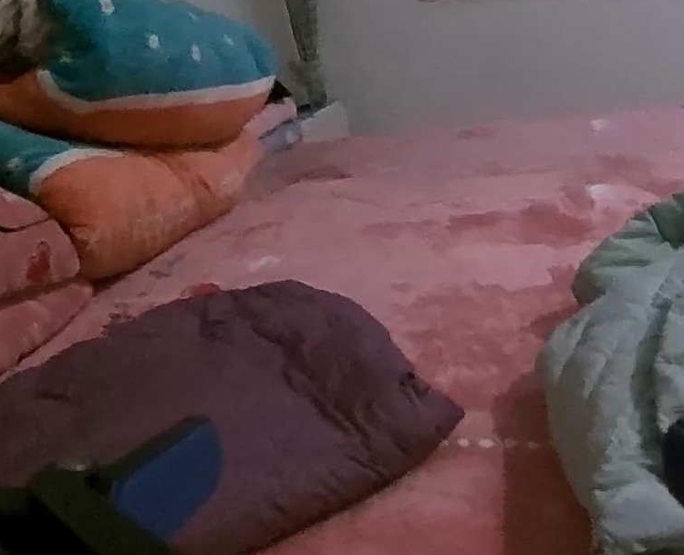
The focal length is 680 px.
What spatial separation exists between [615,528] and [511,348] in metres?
0.331

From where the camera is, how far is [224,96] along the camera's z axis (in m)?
1.109

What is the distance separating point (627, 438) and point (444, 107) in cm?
236.8

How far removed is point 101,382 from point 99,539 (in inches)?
20.76

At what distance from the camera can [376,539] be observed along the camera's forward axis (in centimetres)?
44.3

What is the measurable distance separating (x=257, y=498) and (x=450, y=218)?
0.650 m

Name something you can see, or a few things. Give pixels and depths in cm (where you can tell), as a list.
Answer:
- teal-and-orange quilt (120, 98): 87.6 cm
- folded dark purple jacket (203, 401)

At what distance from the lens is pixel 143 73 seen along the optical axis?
885 millimetres

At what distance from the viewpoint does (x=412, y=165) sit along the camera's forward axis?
1364 millimetres

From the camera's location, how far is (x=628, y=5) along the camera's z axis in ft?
7.445

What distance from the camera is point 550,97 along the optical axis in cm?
246.9

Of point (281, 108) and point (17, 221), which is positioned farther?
point (281, 108)

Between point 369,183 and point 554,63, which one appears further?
point 554,63

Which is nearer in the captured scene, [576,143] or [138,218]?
[138,218]

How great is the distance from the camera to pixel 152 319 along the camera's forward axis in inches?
26.13

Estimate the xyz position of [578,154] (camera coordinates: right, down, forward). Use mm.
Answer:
(439, -232, 1219)

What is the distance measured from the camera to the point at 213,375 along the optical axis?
565 millimetres

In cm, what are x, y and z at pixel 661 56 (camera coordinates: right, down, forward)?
(118.4, -84.5, 230.0)
